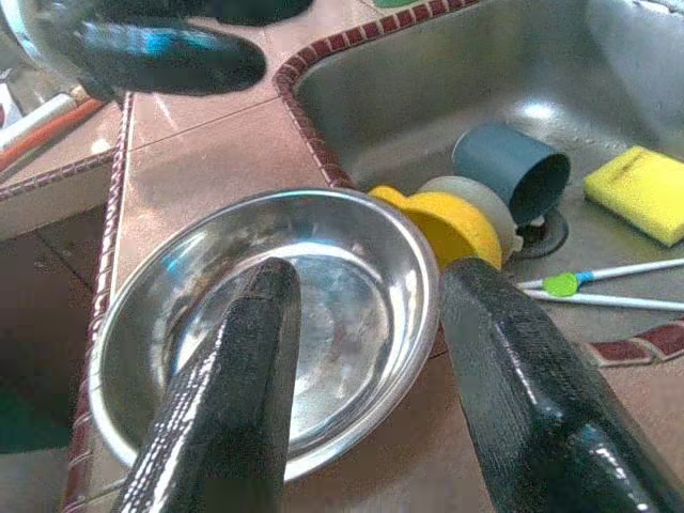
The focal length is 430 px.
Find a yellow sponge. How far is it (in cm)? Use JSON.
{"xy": [639, 184], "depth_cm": 38.8}
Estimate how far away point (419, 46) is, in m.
0.460
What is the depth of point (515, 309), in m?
0.073
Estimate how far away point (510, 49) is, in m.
0.481
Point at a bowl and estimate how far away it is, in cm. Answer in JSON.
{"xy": [364, 262], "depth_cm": 21.3}
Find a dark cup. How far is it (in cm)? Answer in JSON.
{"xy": [521, 168], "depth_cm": 37.5}
